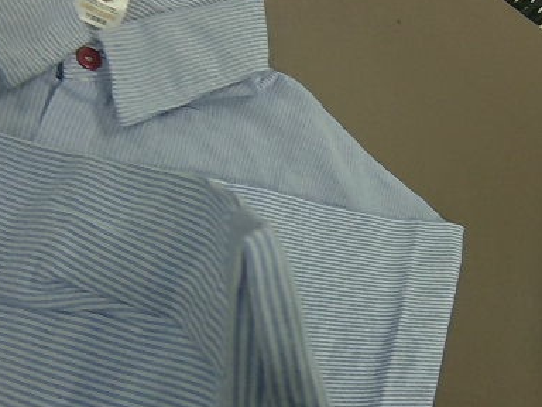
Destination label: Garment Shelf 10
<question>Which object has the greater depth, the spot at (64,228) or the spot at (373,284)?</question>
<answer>spot at (373,284)</answer>
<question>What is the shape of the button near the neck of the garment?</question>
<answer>Round</answer>
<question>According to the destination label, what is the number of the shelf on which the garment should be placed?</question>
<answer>10</answer>
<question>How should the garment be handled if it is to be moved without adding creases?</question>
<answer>Lift it gently and keep it flat.</answer>
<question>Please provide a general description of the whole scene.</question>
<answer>A blue and white striped shirt with a collar lies on a plain brown surface. A dark red button is near the neck, and a pale label is partly visible inside the collar. Part of the fabric is raised in a fold toward the camera.</answer>
